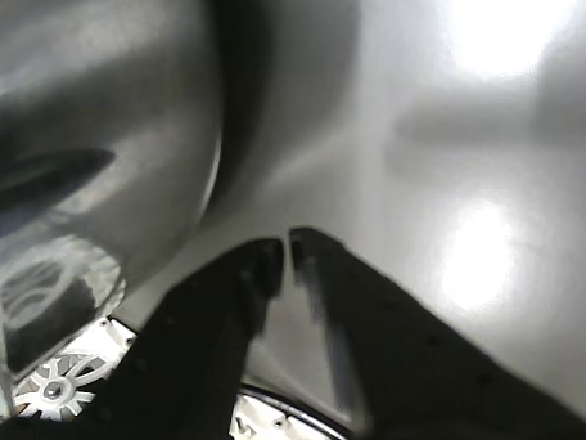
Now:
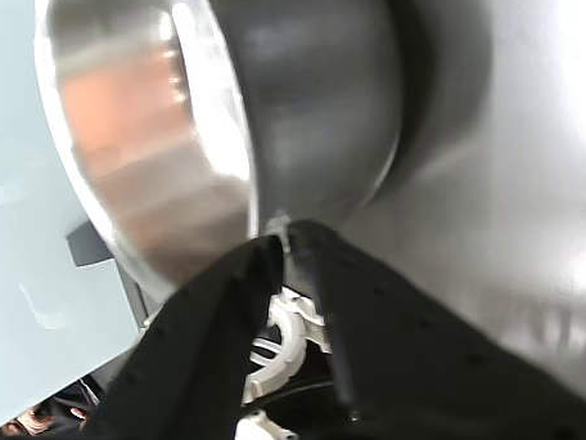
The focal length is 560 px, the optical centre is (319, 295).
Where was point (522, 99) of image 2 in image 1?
[406, 93]
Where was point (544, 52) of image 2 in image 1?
[444, 18]
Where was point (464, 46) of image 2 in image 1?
[314, 14]
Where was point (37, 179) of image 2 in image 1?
out of view
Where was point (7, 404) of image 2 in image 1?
out of view
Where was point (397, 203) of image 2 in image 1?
[233, 234]
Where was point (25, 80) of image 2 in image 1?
out of view
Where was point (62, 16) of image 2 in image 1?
out of view
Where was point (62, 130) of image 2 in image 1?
out of view
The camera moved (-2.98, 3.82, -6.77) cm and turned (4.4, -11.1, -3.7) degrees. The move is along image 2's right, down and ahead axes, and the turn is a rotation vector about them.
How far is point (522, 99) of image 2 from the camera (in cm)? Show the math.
Match in image 1: (406, 93)
Lens distortion: too large to triangulate
Estimated depth ≈ 19.3 cm
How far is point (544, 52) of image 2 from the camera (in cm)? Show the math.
Match in image 1: (444, 18)
Lens distortion: too large to triangulate
Estimated depth ≈ 17.4 cm
